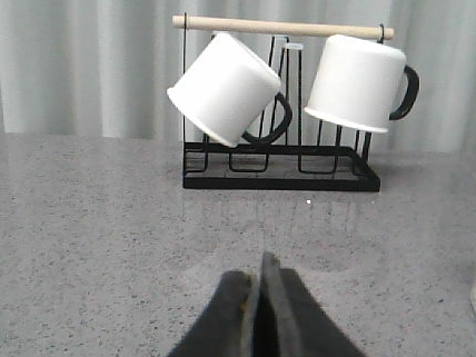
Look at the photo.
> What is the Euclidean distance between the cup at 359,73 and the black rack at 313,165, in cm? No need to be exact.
17 cm.
